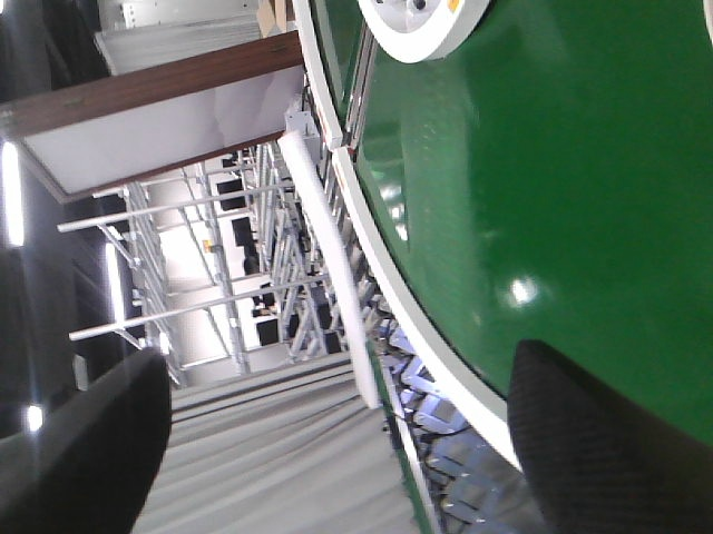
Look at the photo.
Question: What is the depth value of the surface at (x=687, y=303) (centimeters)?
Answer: ~43.1cm

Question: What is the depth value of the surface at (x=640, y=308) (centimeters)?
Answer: ~48.5cm

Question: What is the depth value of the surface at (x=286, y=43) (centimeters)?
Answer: ~192.6cm

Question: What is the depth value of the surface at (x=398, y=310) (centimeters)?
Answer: ~112.4cm

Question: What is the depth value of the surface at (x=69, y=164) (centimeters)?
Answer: ~198.9cm

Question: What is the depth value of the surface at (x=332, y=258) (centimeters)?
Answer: ~189.1cm

